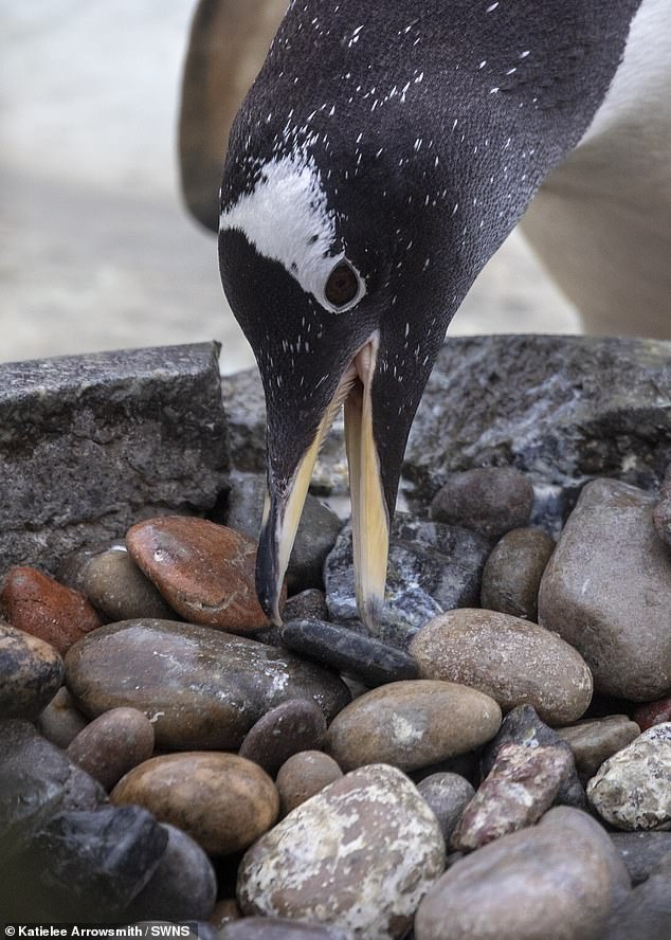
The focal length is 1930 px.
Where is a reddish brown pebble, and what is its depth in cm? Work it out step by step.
Pixel: (200, 571)
Opposite edges: (139, 524), (268, 621)
Apparent span = √((268 - 139)² + (621 - 524)²) = 161 px
Real span ≈ 4.1 cm
Distance from the camera = focal length · real span / apparent span = 1930 · 4.1 / 161 = 49.1 cm
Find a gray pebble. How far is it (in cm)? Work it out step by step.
Pixel: (485, 501)
Opposite edges: (431, 504), (532, 498)
Apparent span = √((532 - 431)² + (504 - 498)²) = 101 px
Real span ≈ 2.8 cm
Distance from the camera = focal length · real span / apparent span = 1930 · 2.8 / 101 = 53.5 cm
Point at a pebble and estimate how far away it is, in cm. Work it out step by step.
Pixel: (193, 681)
Opposite edges: (66, 668), (347, 696)
Apparent span = √((347 - 66)² + (696 - 668)²) = 282 px
Real span ≈ 6.7 cm
Distance from the camera = focal length · real span / apparent span = 1930 · 6.7 / 282 = 45.9 cm
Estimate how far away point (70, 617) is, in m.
0.486
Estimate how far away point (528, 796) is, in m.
0.421
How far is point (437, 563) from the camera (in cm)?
51.5
